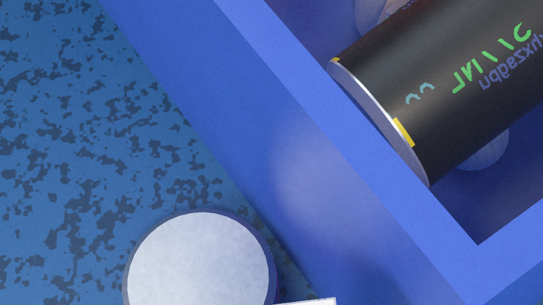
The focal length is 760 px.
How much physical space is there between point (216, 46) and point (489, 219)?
0.227 metres

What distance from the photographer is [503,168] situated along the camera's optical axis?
0.458 meters

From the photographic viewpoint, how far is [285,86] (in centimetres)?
24.2

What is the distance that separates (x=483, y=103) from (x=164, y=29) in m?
0.165

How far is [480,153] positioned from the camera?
1.403 ft

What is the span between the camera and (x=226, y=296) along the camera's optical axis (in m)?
0.403

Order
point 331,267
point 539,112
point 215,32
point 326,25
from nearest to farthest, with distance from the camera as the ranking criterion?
1. point 215,32
2. point 331,267
3. point 539,112
4. point 326,25

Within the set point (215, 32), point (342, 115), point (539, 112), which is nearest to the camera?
point (342, 115)

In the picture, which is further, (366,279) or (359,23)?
(359,23)

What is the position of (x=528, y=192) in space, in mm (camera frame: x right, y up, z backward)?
(153, -24, -450)

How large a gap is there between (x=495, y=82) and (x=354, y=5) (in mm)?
248

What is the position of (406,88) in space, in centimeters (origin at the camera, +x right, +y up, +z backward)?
(5.0, 2.4, -27.9)

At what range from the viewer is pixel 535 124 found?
46.9 cm

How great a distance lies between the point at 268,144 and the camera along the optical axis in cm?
31.4

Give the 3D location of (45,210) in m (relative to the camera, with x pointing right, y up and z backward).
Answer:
(-0.140, -0.036, -0.469)

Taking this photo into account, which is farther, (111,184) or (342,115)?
(111,184)

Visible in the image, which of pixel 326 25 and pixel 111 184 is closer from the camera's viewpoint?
pixel 111 184

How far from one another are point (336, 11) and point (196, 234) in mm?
191

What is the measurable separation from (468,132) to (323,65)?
0.722ft

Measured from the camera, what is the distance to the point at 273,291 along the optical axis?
40.5 centimetres

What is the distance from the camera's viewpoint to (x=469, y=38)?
280 millimetres

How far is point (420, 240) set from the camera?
21.7cm

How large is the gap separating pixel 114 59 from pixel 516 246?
359mm
